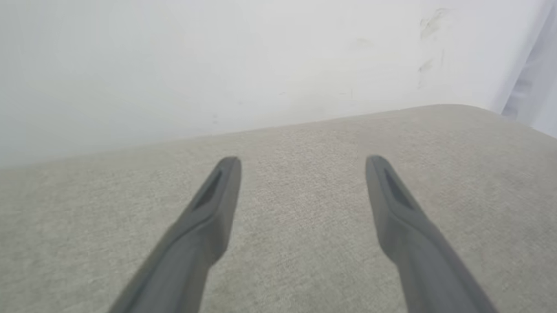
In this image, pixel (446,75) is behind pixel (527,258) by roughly 50.2 centimeters.
